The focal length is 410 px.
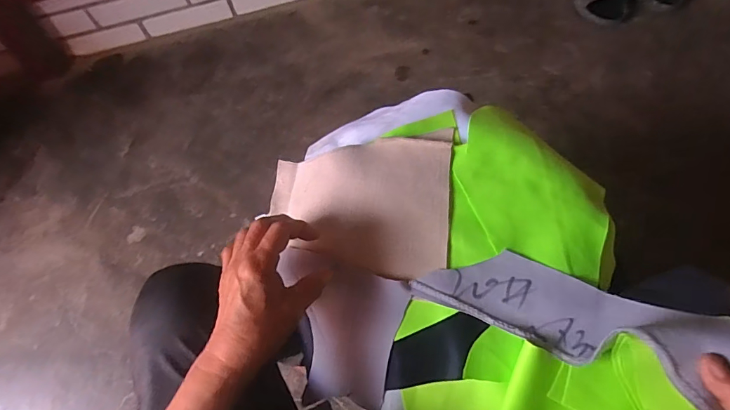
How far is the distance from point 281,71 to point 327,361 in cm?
84.6

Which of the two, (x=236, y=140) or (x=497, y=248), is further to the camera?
(x=236, y=140)

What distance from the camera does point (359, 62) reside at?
106.7cm

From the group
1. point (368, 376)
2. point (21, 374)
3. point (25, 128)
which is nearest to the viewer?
point (368, 376)

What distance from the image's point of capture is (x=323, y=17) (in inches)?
43.59

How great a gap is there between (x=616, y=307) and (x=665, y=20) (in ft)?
3.29

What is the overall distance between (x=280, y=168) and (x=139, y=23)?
853 millimetres

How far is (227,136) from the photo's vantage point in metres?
0.99

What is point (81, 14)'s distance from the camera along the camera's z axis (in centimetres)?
96.8

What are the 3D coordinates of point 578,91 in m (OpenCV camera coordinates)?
(0.516, -0.274, 0.991)

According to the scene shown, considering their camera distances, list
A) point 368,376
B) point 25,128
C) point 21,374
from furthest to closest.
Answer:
point 25,128 → point 21,374 → point 368,376

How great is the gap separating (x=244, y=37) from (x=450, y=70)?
21.88 inches

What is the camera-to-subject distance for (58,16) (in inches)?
37.62

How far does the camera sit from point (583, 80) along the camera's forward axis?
0.99 metres

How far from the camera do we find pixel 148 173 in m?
0.95

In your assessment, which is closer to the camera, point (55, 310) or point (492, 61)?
point (55, 310)

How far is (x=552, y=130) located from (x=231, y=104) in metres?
0.78

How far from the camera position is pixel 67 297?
2.742 feet

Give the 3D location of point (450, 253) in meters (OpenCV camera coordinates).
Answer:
(0.082, 0.046, 0.391)

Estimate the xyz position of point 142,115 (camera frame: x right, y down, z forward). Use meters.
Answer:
(-0.545, -0.220, 1.008)

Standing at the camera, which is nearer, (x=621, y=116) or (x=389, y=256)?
(x=389, y=256)

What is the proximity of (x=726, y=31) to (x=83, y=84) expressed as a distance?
1.62 meters

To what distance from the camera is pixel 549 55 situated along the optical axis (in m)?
1.03
